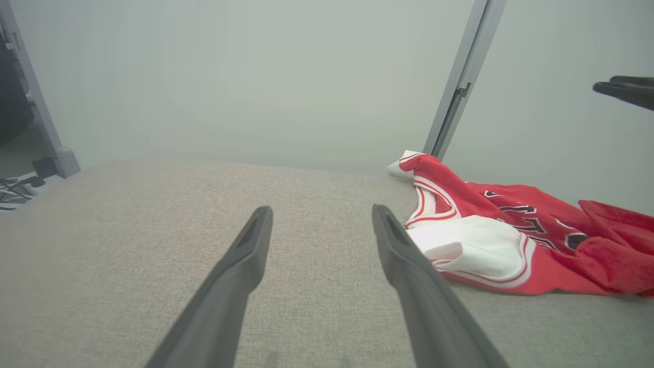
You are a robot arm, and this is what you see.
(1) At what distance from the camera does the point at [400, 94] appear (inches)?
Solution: Roughly 23.9 in.
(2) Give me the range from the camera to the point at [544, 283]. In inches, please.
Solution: It's 8.8 in away.
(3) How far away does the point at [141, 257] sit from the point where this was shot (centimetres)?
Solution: It's roughly 21.4 cm from the lens.
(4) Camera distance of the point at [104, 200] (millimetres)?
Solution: Looks like 280 mm.
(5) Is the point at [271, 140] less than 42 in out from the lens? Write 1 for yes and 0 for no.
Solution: 1
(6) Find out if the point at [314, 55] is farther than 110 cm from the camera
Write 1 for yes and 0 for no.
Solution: 0
